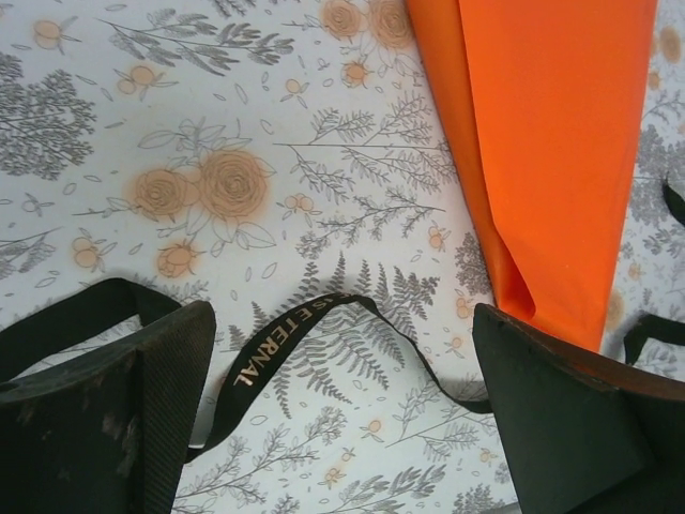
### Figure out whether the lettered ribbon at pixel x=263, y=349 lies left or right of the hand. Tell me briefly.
Left, no doubt.

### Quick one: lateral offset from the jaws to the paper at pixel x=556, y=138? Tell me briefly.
From here, 16.4 centimetres right.

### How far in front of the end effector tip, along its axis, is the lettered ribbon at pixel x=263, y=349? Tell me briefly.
Looks like 3.8 centimetres.

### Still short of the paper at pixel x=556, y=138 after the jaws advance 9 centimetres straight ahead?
yes

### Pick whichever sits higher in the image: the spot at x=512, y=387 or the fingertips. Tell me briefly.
The fingertips are higher in the image.

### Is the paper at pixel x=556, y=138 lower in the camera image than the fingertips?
No.

